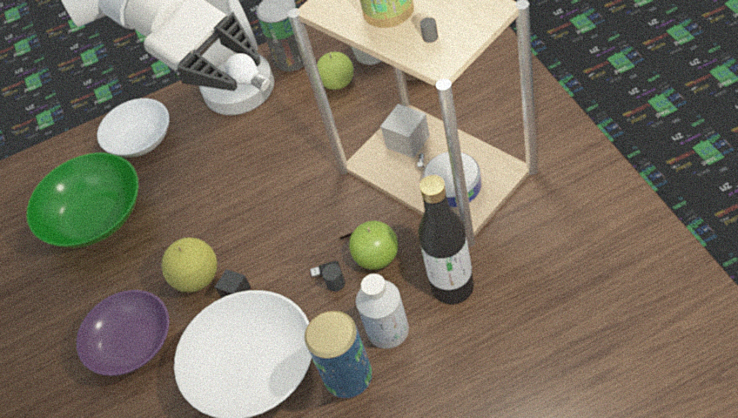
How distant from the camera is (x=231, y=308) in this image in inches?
51.54

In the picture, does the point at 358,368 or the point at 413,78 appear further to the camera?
the point at 413,78

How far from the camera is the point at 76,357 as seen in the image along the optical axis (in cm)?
134.1

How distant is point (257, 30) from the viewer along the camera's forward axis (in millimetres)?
2717

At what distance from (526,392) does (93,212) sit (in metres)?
0.751

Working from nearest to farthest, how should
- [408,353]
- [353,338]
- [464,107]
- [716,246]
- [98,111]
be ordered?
[353,338]
[408,353]
[464,107]
[716,246]
[98,111]

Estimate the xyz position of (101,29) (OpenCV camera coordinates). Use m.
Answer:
(-0.821, -0.551, 2.852)

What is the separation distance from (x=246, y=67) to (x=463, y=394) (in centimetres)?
49.7

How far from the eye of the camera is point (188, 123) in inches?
62.51

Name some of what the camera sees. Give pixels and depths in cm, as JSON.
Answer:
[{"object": "bottle", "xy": [382, 312], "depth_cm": 119.3}, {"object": "can", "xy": [338, 353], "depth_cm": 113.1}]

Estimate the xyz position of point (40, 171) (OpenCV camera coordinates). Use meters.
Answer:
(-0.558, -0.063, 1.581)

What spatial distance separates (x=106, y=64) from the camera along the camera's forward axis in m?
2.749

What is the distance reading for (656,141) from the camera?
7.275ft

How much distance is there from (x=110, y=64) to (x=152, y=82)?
179mm

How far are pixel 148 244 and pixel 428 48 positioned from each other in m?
0.580

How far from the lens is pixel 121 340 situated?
1340 mm

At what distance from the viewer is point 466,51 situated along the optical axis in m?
1.108
